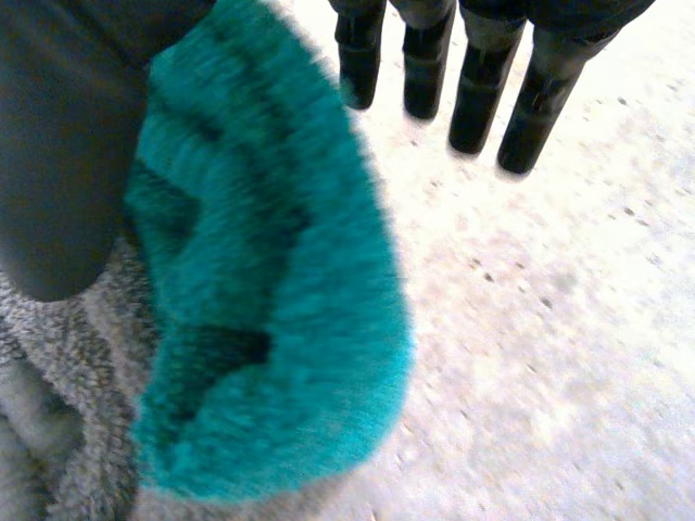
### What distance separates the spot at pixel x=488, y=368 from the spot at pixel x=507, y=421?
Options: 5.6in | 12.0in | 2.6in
2.6in

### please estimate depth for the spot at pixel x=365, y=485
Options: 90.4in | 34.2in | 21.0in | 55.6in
21.0in

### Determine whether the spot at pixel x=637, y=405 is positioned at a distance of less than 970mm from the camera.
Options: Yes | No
Yes

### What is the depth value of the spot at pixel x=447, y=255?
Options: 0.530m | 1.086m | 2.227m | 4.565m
0.530m

